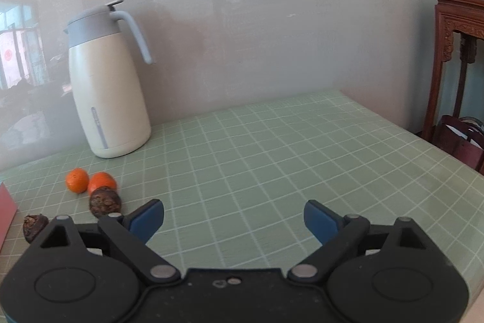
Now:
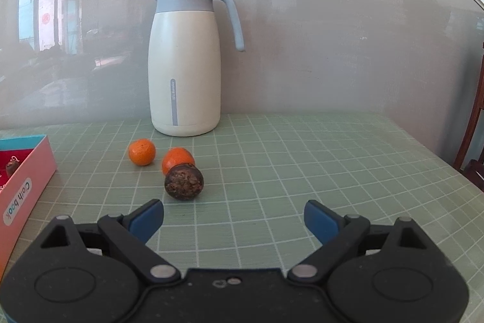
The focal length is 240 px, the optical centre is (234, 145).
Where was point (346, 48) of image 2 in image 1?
[273, 30]
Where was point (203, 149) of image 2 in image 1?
[132, 165]
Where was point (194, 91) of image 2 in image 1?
[114, 113]
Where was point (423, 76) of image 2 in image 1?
[372, 40]
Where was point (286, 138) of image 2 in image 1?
[213, 138]
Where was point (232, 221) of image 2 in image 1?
hidden
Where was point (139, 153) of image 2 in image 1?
[73, 183]
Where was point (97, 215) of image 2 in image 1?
hidden
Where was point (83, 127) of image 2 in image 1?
[39, 164]
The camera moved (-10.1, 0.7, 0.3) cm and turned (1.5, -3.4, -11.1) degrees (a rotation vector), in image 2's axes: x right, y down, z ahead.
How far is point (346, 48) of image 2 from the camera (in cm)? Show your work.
In image 1: (273, 30)
Lens distortion: too large to triangulate
Estimated depth ≈ 50.3 cm
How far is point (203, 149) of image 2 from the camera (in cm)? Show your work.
In image 1: (132, 165)
Lens distortion: too large to triangulate
Estimated depth ≈ 37.5 cm
